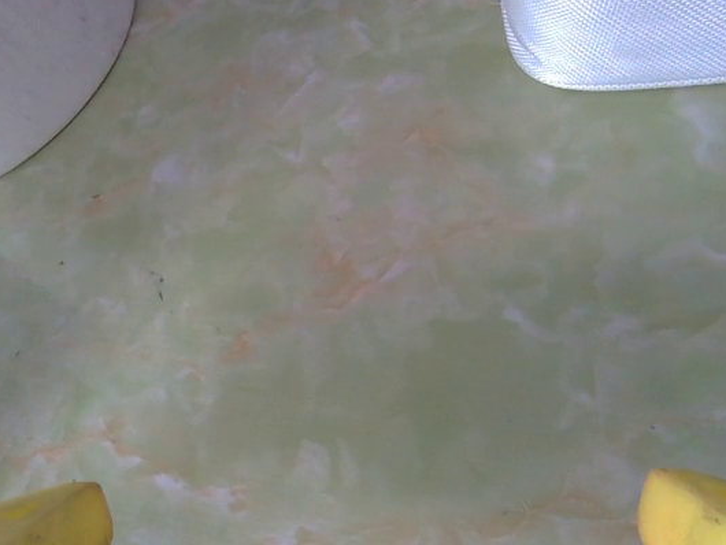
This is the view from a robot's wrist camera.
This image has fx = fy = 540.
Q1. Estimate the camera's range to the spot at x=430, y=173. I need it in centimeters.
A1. 22.0

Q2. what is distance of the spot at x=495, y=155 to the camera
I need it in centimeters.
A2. 21.4

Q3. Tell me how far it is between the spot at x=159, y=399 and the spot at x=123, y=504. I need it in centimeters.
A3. 4.2

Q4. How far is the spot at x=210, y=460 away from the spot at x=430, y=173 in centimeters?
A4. 14.2

